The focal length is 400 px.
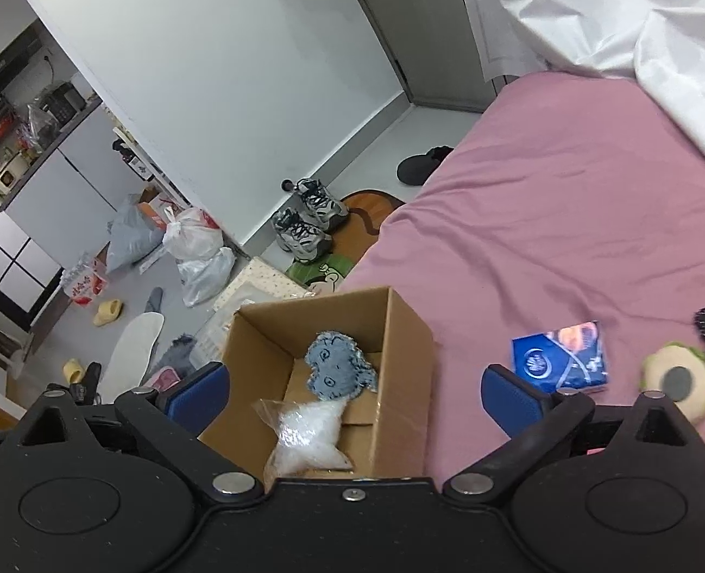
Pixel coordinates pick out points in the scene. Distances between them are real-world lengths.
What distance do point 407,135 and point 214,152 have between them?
0.699 meters

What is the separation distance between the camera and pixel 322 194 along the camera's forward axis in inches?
49.32

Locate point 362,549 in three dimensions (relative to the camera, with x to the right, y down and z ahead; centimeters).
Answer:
(0.1, 3.5, 4.5)

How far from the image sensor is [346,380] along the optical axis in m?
0.335

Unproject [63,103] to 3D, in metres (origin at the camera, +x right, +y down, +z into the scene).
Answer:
(-1.704, -1.051, 1.757)

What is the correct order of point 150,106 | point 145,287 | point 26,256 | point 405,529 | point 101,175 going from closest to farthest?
point 405,529
point 150,106
point 145,287
point 101,175
point 26,256

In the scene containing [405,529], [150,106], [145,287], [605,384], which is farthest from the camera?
[145,287]

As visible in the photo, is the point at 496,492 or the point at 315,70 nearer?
the point at 496,492

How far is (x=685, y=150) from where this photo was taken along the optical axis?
30.3cm

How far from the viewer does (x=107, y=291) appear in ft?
6.055

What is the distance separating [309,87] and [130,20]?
25.84 inches

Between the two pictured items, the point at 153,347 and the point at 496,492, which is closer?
the point at 496,492

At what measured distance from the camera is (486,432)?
10.94 inches

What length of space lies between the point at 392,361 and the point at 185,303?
1.273 meters

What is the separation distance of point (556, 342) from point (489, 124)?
13.15 inches

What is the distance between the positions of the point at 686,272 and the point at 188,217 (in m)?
1.321

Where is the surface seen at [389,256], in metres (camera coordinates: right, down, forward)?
(0.039, -0.032, 0.429)

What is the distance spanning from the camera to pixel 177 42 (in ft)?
3.165

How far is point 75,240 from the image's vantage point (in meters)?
1.951

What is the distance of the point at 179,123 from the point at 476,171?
3.259ft

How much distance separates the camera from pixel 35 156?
1688 millimetres

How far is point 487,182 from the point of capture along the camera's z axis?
42.3 centimetres

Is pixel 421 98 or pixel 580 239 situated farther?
pixel 421 98
